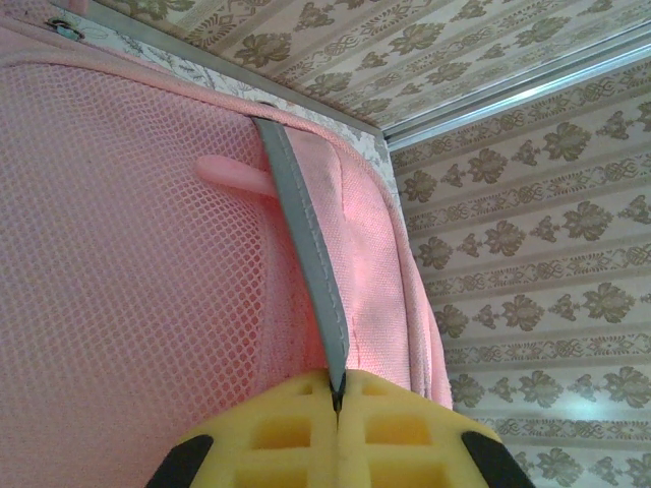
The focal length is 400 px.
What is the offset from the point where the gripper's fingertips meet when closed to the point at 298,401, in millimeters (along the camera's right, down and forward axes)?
(-8, -5, -19)

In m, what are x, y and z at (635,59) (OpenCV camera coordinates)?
(0.484, -0.293, 0.621)

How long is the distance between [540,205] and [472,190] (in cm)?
12.4

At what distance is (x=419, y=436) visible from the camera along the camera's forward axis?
0.227ft

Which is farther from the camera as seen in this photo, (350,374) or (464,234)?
(464,234)

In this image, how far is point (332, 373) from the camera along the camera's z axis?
0.085 meters

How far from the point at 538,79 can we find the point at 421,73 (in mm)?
230

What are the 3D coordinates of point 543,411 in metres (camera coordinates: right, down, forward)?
(0.393, 0.305, 0.718)

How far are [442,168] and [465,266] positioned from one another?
0.664 feet

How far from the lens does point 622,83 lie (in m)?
0.635

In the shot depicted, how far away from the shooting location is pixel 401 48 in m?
0.522

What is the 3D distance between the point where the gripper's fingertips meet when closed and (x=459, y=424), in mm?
34

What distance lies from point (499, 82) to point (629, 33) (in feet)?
0.613

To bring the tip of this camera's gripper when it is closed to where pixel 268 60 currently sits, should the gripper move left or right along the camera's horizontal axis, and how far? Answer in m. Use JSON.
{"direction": "left", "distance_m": 0.076}

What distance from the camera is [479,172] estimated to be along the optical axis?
2.493ft

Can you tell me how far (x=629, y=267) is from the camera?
0.642 m

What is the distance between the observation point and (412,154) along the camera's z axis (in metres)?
0.832

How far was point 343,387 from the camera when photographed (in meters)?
0.080

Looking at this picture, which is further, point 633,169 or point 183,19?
point 633,169

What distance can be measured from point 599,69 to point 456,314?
1.611 ft

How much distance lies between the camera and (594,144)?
658 millimetres

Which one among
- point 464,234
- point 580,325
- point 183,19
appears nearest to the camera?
point 183,19

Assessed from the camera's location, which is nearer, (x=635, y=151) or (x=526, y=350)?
(x=635, y=151)

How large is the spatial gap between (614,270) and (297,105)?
0.580 m

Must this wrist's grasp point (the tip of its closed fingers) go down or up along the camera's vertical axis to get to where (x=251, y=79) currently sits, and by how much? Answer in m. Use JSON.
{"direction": "up", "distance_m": 0.234}

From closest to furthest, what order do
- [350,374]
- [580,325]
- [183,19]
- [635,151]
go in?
1. [350,374]
2. [183,19]
3. [635,151]
4. [580,325]

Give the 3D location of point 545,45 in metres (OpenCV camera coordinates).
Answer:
(0.329, -0.303, 0.595)
